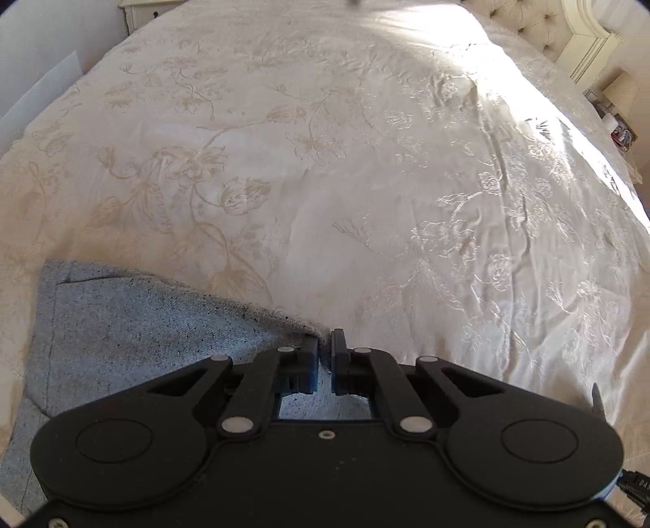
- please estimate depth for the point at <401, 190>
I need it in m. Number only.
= 0.374
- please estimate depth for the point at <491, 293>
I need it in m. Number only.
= 0.340
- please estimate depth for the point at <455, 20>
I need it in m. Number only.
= 0.785
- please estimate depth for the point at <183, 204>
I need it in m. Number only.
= 0.299
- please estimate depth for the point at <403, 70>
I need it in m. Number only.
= 0.543
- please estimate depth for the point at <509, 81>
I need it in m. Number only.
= 0.719
